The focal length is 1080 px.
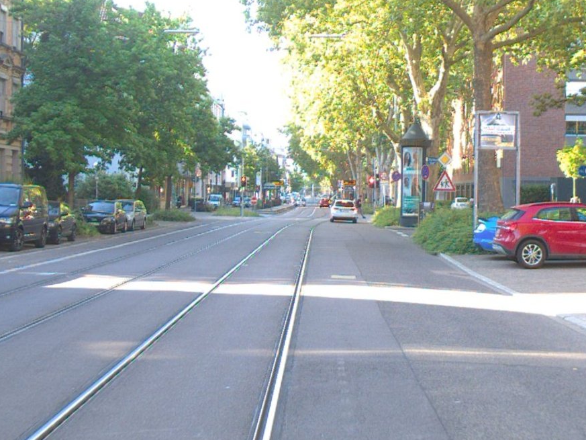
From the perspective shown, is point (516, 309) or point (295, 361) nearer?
point (295, 361)

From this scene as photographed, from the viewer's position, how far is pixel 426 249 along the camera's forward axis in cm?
3355

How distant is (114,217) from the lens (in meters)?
49.0

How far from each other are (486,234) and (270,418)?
2102 centimetres

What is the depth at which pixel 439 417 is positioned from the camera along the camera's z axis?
762 centimetres

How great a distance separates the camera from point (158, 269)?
22689 millimetres

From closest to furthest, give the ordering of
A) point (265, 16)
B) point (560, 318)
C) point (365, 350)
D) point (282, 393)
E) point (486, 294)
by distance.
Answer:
point (282, 393) → point (365, 350) → point (560, 318) → point (486, 294) → point (265, 16)

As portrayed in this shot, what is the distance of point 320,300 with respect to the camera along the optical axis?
1622 centimetres

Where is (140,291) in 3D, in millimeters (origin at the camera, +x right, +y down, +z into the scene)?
(-2437, 1085, 17563)

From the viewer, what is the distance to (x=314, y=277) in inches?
821

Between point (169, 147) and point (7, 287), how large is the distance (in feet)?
147

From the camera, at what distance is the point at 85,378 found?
9.18 m

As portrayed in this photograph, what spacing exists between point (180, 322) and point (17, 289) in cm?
517

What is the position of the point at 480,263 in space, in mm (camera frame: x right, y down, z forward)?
(4728, 1044, 27142)

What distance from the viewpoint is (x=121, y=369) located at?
9.84 m

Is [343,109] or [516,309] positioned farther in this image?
[343,109]

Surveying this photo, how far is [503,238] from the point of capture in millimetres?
25865

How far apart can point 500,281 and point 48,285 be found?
29.8 ft

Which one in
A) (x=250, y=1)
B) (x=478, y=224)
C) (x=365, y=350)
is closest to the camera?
(x=365, y=350)

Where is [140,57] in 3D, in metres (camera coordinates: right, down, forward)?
(-6.08, -6.18, 43.50)

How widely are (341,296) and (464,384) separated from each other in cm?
789

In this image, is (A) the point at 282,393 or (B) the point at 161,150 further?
(B) the point at 161,150

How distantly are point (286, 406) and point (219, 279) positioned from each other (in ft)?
40.1
